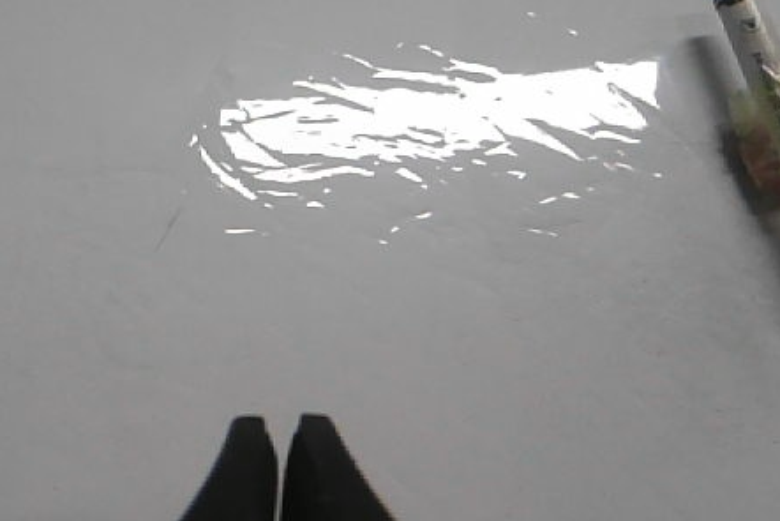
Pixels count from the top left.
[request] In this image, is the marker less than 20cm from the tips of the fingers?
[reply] No.
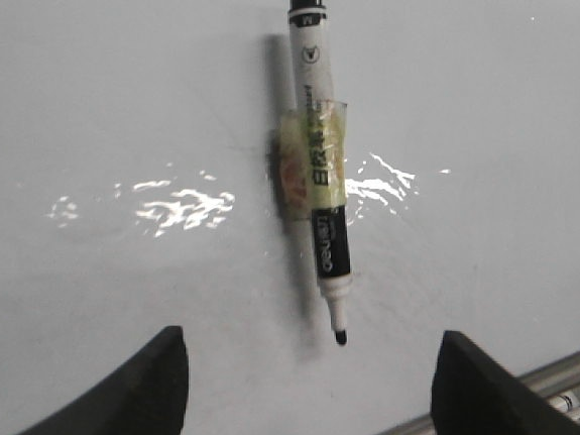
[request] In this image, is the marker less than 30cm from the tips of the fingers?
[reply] Yes.
